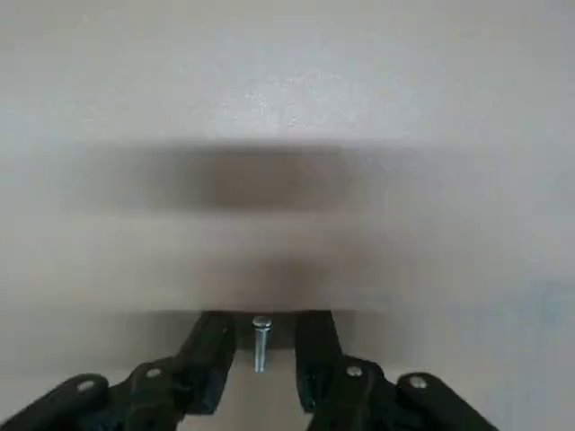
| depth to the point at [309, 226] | 155 millimetres. |
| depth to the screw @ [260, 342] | 157 millimetres. |
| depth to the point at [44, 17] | 134 millimetres. |
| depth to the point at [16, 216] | 151 millimetres. |
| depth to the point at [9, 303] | 159 millimetres. |
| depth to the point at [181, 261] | 156 millimetres. |
